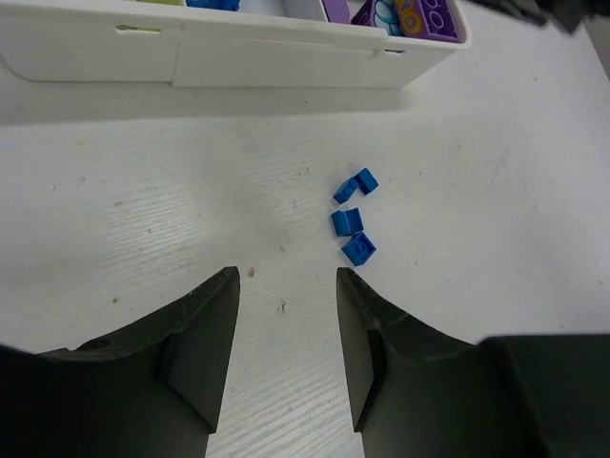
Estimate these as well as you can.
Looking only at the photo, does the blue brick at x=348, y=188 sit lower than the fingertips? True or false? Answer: false
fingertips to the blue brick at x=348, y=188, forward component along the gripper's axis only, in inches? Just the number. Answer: 4
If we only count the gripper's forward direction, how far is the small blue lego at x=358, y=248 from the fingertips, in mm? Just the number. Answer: 62
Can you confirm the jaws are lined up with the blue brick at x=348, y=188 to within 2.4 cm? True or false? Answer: false
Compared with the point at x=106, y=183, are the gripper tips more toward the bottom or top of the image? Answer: bottom
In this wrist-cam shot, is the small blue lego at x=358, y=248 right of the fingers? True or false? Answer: true
